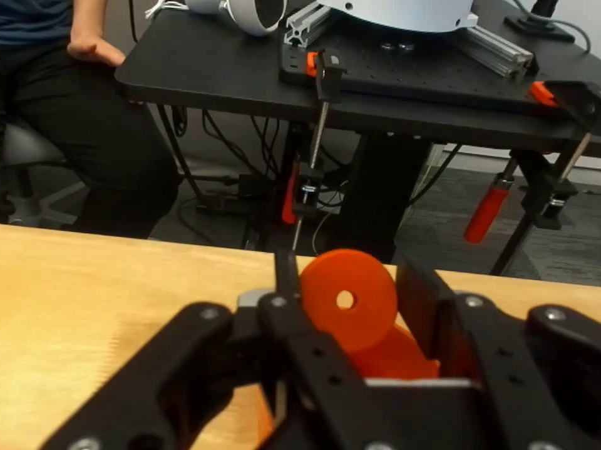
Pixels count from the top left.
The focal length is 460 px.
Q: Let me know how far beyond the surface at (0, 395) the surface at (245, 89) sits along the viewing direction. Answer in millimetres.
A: 185
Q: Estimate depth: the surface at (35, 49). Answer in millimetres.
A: 745
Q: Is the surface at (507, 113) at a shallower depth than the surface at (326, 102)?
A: no
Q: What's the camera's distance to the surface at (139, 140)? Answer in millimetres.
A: 862
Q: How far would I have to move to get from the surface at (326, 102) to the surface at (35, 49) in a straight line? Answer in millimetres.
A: 626
